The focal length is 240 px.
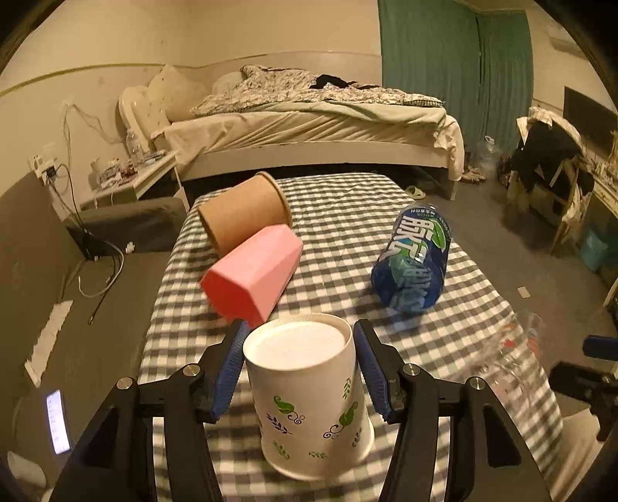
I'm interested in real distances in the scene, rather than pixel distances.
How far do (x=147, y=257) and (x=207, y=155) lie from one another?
817 millimetres

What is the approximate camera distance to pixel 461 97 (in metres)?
2.020

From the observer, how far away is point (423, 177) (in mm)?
1606

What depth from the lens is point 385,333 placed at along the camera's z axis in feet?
0.646

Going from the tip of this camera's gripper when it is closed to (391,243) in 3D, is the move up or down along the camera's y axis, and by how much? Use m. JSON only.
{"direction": "up", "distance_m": 0.054}

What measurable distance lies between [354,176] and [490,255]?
1.091m

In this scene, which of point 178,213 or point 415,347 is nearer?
point 415,347

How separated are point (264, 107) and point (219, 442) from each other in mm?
1410

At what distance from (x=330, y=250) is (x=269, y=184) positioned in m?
0.106

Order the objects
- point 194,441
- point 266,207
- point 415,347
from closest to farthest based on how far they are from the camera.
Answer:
point 194,441 < point 415,347 < point 266,207

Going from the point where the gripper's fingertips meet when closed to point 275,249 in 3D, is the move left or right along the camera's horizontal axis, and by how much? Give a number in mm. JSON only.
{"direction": "left", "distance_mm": 22}

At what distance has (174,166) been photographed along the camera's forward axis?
1.112 m

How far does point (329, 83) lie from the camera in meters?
1.405

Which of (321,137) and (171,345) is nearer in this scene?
(171,345)

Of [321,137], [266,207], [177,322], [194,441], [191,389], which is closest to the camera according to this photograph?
[194,441]

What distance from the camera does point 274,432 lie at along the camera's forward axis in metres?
0.090

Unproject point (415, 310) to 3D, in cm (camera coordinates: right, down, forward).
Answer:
(10.8, 4.3, 20.1)

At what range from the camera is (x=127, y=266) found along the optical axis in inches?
23.62

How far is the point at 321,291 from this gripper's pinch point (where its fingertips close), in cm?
11.0

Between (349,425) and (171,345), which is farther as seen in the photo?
(171,345)

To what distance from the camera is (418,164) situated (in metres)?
1.259

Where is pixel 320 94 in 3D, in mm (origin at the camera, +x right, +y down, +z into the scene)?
(120, -997, 1134)

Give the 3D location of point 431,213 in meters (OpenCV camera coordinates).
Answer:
(0.135, -0.053, 0.214)

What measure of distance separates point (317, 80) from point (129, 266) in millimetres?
1722

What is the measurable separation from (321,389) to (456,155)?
1.660m

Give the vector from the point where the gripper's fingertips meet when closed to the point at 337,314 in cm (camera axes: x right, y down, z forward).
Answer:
(3.5, 1.2, 8.6)

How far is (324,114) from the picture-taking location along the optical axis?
110.1cm
